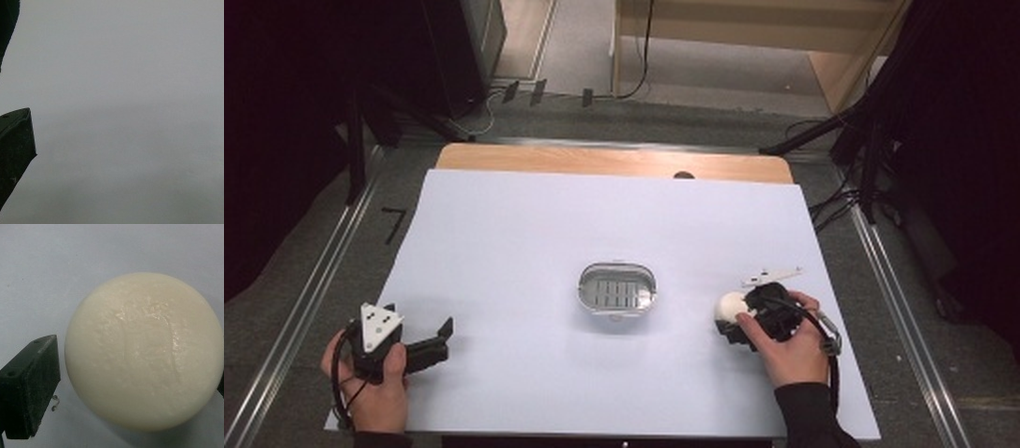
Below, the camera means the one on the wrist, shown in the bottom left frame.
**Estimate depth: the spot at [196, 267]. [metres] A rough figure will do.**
0.12 metres

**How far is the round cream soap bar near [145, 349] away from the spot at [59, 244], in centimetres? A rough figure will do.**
10 centimetres

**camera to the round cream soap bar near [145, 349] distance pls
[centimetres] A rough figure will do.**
7 centimetres

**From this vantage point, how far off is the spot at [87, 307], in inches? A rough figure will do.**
3 inches

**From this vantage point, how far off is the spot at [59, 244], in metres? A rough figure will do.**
0.13 metres

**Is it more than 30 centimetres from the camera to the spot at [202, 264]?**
No

